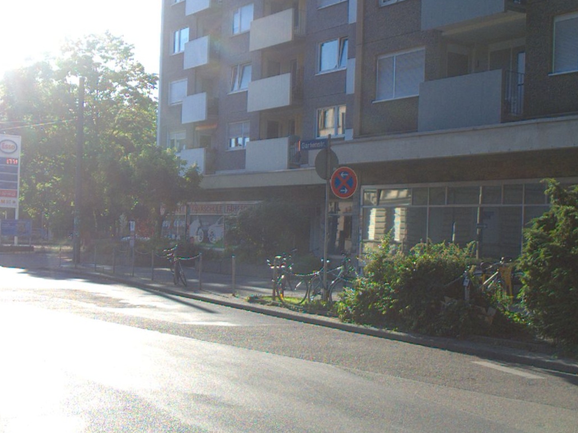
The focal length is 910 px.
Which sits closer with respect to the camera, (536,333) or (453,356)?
(453,356)

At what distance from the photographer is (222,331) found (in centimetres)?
1445

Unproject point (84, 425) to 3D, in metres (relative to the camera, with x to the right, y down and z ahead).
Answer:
(-1.55, 1.52, 6.88)

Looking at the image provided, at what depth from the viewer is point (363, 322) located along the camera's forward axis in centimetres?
1616

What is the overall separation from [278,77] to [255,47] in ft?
8.54

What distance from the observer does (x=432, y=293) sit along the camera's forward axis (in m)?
14.9

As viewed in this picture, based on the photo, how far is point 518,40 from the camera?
25430 millimetres

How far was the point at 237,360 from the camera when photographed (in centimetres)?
1088

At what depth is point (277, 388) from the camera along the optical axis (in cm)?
901

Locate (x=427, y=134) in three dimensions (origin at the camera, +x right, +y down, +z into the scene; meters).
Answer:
(3.63, -2.05, 24.09)

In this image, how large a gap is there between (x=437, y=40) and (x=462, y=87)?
2.49 metres

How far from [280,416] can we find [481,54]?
20.6 metres

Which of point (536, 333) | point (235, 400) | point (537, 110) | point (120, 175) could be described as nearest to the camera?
point (235, 400)

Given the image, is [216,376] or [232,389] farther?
[216,376]

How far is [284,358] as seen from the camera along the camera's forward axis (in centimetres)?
1129

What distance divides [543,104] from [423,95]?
3.67 metres

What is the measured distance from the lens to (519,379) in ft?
33.9

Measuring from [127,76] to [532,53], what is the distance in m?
48.1

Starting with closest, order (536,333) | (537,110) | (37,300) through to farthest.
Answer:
(536,333)
(37,300)
(537,110)

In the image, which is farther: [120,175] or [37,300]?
[120,175]

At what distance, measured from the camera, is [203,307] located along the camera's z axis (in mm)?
19654

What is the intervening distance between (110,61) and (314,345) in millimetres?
62543

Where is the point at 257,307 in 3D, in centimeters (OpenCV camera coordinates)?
(-67, 185, 1946)
